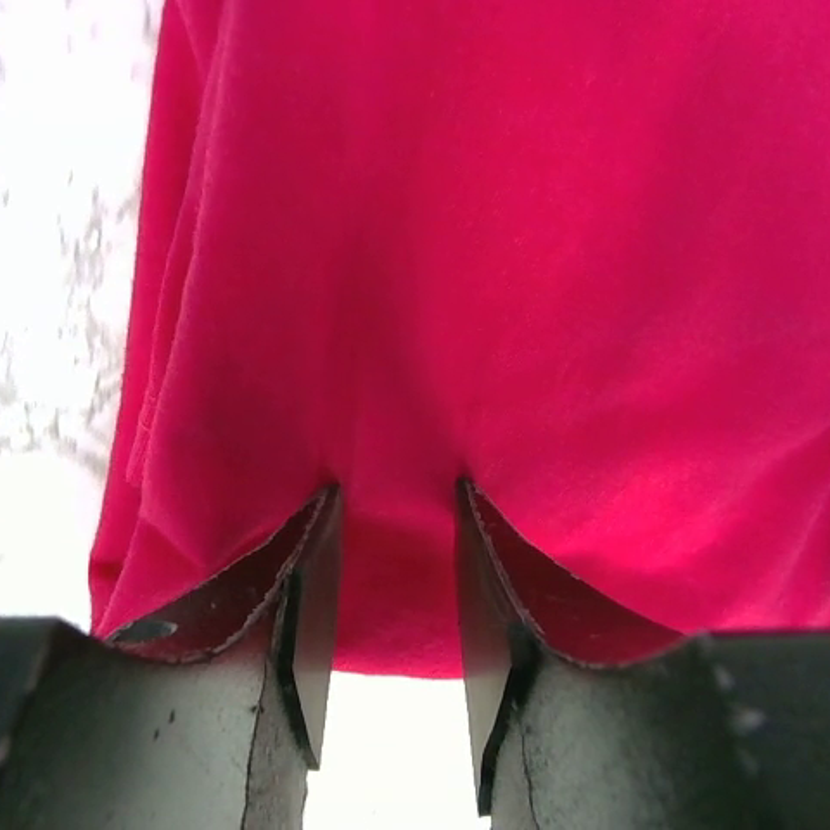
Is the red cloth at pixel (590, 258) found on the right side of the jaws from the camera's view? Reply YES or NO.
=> YES
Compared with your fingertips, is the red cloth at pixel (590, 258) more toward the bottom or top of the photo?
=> top
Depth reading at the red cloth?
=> 13.2 cm
